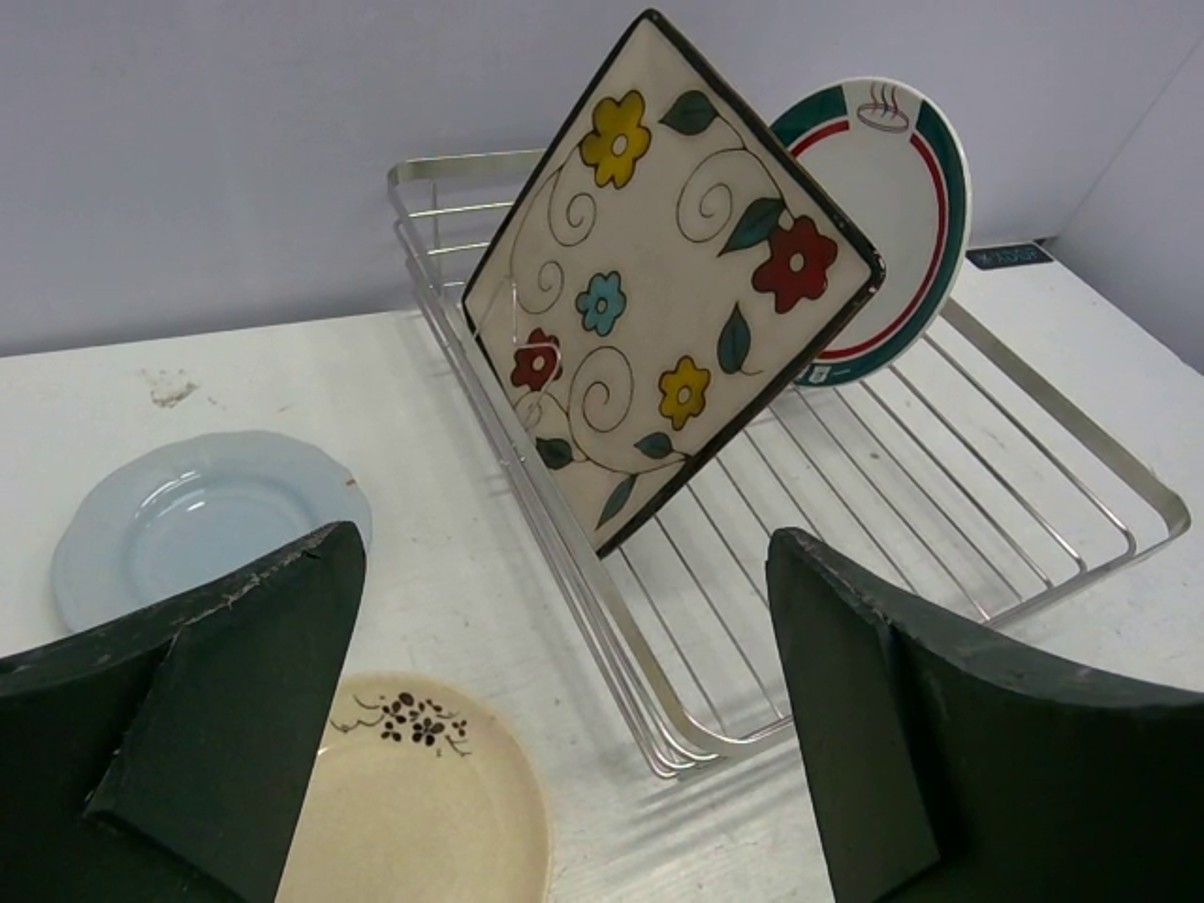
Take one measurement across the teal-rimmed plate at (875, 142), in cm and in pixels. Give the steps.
Actual size ≈ 17.9 cm
Edges: (863, 80), (890, 359)
Size in the image = √((890 − 863)² + (359 − 80)²) = 280 px
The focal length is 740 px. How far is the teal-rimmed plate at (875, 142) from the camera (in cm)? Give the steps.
Depth = focal length × actual size ÷ size in the image = 740 × 17.9 ÷ 280 = 47.3 cm
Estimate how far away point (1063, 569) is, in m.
0.48
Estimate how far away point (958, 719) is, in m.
0.07
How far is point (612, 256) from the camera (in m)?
0.39
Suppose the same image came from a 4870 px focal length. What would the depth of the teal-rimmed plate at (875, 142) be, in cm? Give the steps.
Depth = focal length × actual size ÷ size in the image = 4870 × 17.9 ÷ 280 = 311.3 cm
